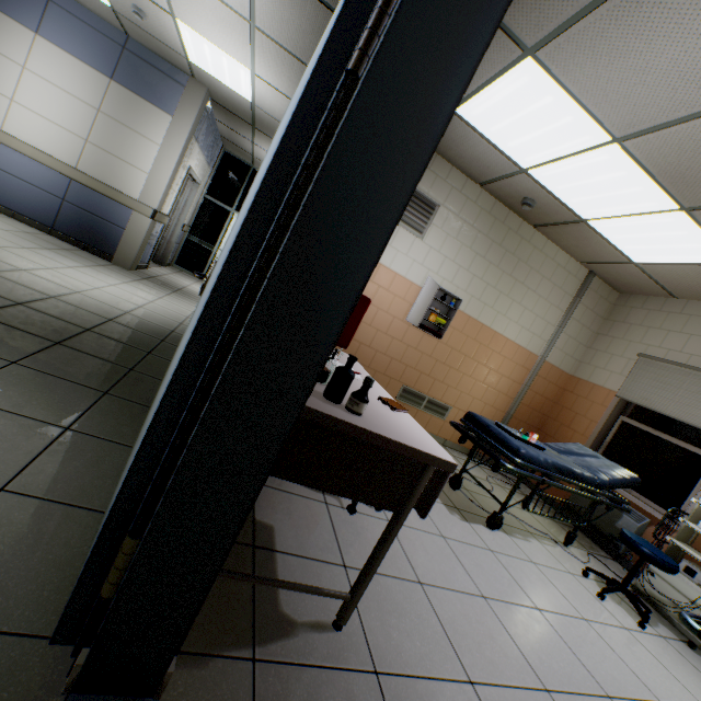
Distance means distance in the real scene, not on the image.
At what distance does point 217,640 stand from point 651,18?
11.5 feet

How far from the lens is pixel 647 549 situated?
285 cm

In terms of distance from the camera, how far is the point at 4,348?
7.09 ft

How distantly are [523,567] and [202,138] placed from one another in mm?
8211

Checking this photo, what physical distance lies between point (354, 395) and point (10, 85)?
7.48 metres

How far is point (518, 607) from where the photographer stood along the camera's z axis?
2.24 metres

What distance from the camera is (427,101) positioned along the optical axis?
0.75 metres

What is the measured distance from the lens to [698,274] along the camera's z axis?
3.90 meters

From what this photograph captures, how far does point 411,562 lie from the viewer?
84.0 inches

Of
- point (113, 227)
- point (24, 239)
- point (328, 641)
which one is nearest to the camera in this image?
point (328, 641)

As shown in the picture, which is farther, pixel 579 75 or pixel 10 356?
pixel 579 75

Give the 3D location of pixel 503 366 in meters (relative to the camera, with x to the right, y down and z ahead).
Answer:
(2.28, 0.24, 5.22)

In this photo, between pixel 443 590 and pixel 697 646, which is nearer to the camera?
pixel 443 590

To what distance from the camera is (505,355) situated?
5180mm

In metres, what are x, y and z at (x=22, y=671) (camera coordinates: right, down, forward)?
(-0.84, 0.82, 0.89)

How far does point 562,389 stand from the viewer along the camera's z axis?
5609mm

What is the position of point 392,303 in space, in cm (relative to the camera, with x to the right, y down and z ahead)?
(54, -60, 452)

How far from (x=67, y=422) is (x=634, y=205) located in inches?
188

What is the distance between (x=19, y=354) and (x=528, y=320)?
5538mm

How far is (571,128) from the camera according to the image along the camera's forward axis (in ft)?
9.30

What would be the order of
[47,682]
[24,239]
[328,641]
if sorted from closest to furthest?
[47,682], [328,641], [24,239]

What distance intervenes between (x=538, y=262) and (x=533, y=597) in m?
4.10

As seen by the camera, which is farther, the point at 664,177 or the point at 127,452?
the point at 664,177
